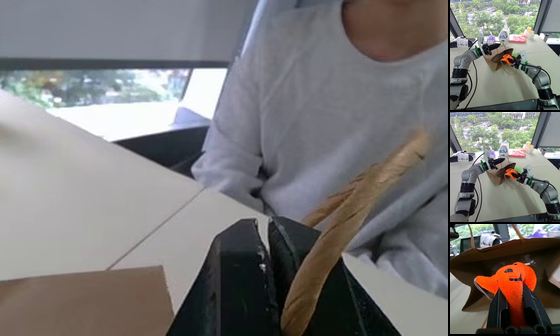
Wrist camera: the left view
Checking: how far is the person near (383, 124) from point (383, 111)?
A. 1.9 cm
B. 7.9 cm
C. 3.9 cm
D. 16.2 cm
A
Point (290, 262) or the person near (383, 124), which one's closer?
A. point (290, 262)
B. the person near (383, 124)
A
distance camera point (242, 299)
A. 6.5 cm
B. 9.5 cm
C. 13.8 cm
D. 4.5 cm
A
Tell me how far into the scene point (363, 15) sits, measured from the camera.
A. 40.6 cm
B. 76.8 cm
B
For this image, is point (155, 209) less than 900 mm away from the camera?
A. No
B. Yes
B
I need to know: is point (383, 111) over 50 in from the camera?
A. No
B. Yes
A
